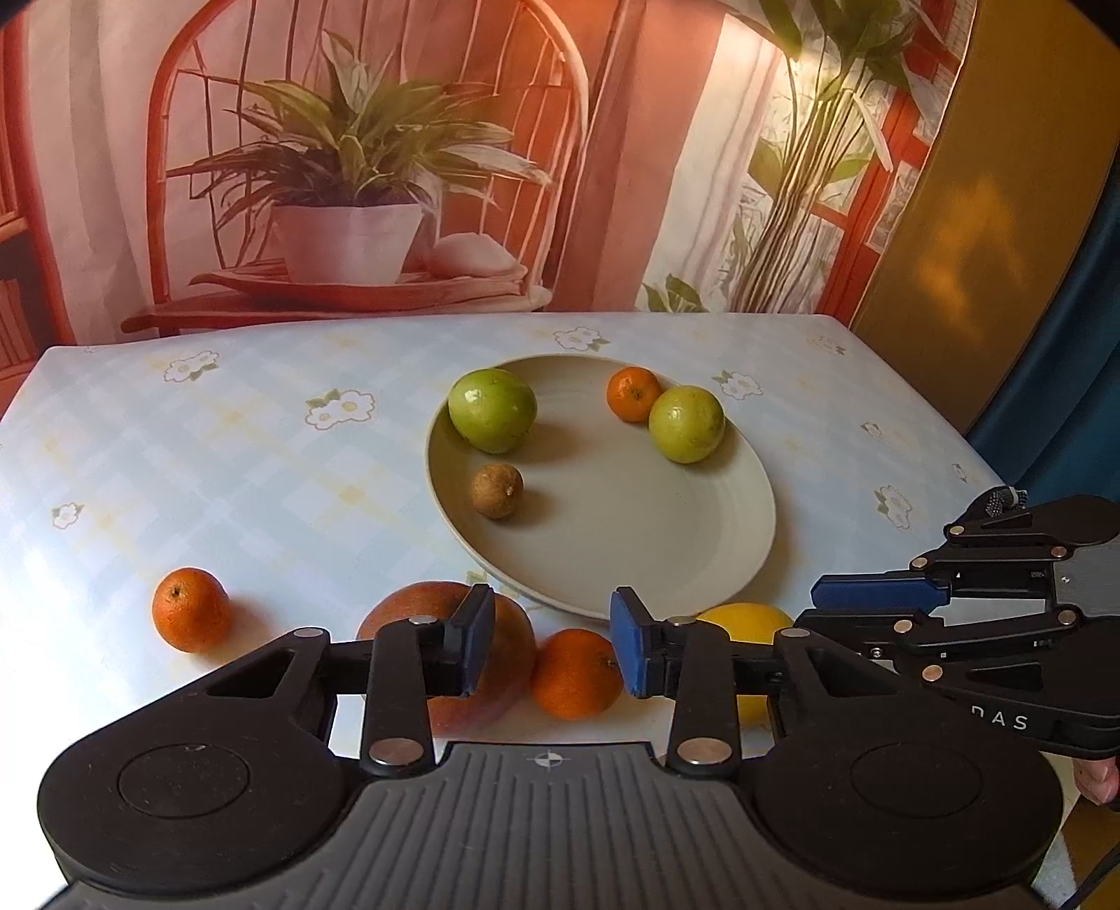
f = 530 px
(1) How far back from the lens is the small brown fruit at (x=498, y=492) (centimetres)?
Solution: 25.1cm
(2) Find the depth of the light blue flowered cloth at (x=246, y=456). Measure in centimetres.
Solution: 27.0cm
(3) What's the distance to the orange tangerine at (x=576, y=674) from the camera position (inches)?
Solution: 7.4in
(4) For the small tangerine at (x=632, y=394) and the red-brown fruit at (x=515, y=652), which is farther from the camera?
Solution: The small tangerine
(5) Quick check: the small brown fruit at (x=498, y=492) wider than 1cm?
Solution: Yes
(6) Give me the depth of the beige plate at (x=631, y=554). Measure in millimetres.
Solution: 267mm
